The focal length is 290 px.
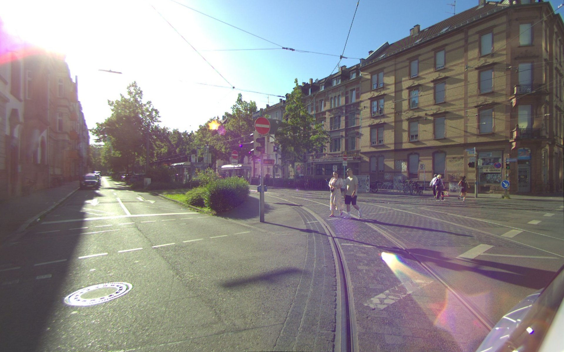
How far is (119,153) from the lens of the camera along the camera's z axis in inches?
2443

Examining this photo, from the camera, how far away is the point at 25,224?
8.73m

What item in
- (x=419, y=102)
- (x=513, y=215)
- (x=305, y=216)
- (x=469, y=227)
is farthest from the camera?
(x=419, y=102)

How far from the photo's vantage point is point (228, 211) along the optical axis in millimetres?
11936

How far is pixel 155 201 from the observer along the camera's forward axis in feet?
53.1

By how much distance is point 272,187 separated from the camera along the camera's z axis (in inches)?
1212

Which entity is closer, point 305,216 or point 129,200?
point 305,216

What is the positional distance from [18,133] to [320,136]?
3319 cm

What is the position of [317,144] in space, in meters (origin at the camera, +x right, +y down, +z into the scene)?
(6.85, -4.72, 50.50)

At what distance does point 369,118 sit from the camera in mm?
40738

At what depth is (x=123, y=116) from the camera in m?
48.1

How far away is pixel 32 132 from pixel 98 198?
8.61 meters

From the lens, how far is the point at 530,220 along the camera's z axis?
9.53m

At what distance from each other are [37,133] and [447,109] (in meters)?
37.6

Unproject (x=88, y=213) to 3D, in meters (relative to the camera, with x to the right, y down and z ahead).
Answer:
(-7.06, 1.47, 10.83)

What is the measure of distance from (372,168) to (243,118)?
22.0 m

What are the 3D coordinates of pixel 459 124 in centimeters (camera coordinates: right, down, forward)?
(1902, -484, 3062)

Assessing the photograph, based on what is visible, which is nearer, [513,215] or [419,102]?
[513,215]

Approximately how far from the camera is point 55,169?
32.3 meters

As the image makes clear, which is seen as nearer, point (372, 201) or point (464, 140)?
point (372, 201)

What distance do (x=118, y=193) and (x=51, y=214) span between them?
1130cm

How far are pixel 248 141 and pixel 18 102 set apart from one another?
3079cm

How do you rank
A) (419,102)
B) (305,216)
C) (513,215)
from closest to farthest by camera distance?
(305,216)
(513,215)
(419,102)
